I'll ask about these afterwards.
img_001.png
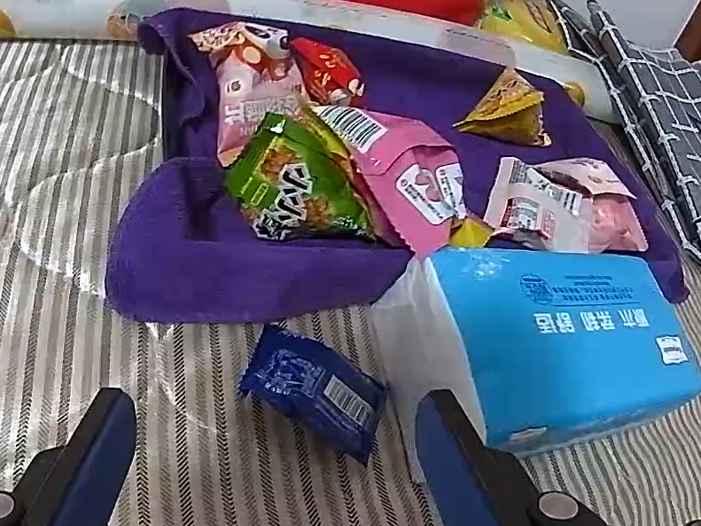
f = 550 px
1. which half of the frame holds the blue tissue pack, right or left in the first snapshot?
Right
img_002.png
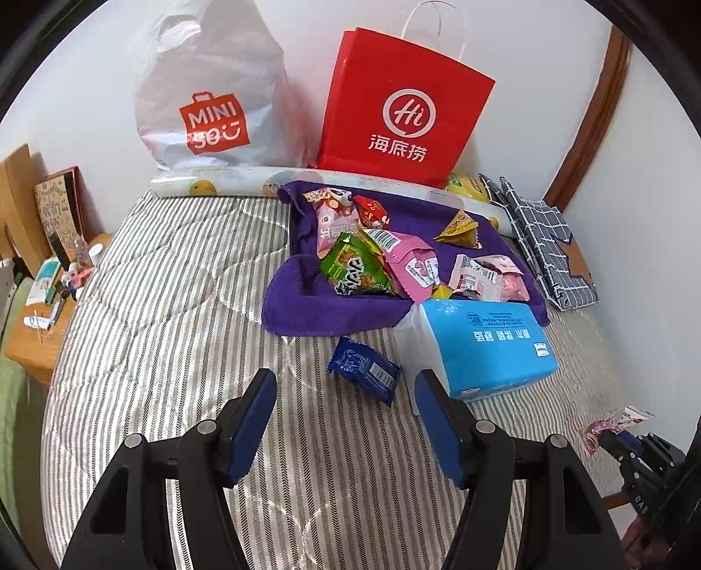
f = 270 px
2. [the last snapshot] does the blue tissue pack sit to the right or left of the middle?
Right
